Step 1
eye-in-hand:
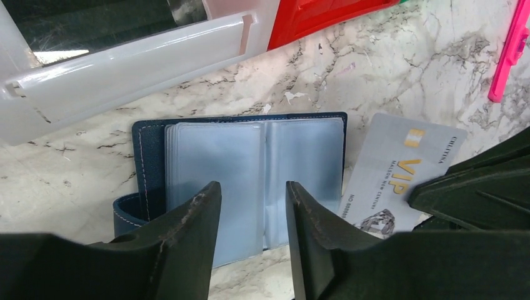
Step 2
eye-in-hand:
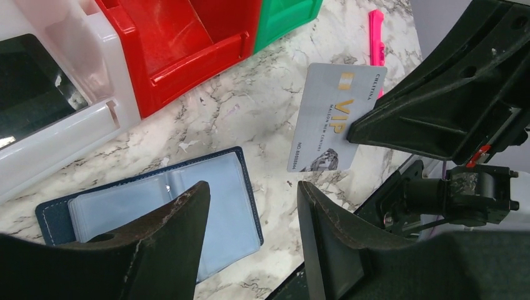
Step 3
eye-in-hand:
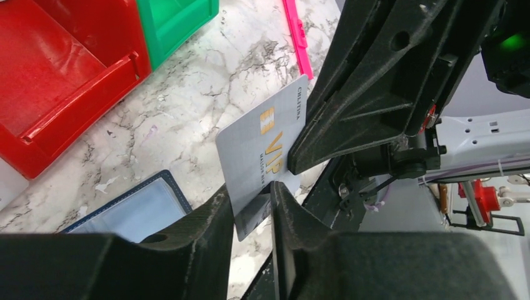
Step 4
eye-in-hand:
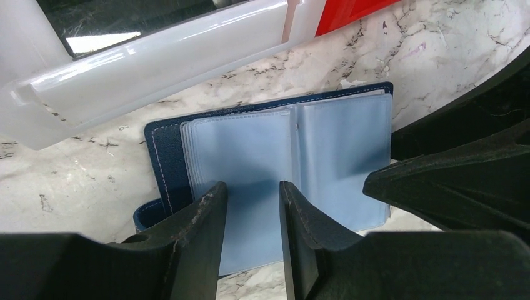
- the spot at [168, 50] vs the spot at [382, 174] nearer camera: the spot at [168, 50]
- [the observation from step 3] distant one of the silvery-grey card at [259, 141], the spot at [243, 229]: the spot at [243, 229]
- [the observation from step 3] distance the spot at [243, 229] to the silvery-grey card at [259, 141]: 5.8 cm
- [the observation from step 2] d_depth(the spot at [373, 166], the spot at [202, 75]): 22.7 cm
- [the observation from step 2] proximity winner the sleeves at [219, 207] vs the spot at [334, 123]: the spot at [334, 123]
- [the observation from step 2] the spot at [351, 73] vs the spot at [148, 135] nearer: the spot at [351, 73]
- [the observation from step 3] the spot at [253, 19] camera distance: 39.1 cm
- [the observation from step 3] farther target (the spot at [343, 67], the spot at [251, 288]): the spot at [251, 288]
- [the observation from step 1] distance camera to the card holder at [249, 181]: 18.3 cm
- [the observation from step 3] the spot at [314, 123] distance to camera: 13.8 cm
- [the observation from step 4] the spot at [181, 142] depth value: 13.9 cm
